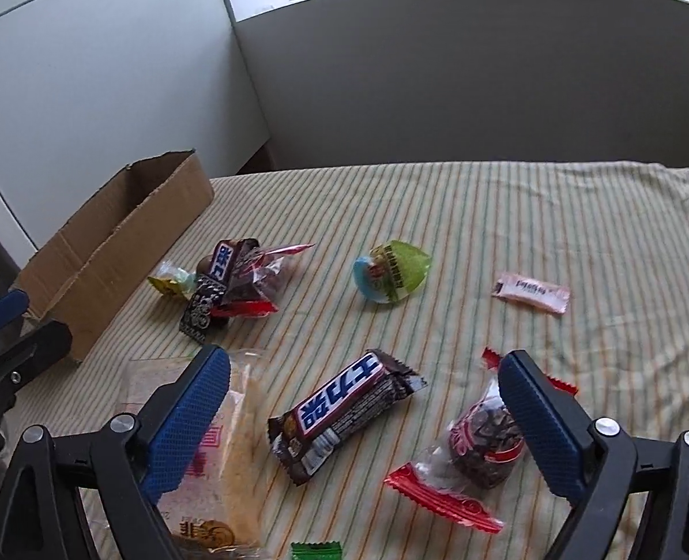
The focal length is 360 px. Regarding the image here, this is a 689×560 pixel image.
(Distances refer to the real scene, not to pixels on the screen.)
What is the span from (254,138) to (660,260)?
819mm

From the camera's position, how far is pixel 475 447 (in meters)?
0.127

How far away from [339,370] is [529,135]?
67.9 cm

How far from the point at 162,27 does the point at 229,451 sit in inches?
27.02

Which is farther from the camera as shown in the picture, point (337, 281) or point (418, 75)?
point (418, 75)

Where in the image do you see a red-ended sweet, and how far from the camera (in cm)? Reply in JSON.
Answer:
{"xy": [474, 447], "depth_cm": 12.6}

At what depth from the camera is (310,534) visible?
0.140 m

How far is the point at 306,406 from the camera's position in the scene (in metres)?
0.174

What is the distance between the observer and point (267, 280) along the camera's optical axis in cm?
24.1

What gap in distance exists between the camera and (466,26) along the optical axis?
51.2cm

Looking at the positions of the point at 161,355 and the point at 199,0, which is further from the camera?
the point at 199,0

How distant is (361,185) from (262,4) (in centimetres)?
74.3

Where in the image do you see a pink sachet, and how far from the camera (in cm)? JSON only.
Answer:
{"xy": [532, 292], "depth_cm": 20.0}

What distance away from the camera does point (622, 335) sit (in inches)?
6.31

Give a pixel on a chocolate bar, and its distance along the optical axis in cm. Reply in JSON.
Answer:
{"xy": [342, 413], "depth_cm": 16.5}

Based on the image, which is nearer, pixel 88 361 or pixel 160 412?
pixel 160 412

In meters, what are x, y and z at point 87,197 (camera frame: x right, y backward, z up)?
(-0.388, -0.421, 0.114)

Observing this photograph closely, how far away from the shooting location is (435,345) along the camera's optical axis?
0.200 metres

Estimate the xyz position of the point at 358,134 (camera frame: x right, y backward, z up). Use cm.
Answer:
(3.1, -76.5, 33.1)

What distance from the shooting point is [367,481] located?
15.4cm

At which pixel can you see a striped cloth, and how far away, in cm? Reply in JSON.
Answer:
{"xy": [618, 246], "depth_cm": 20.2}

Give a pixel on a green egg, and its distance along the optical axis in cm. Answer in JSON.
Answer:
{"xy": [391, 271], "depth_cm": 22.7}
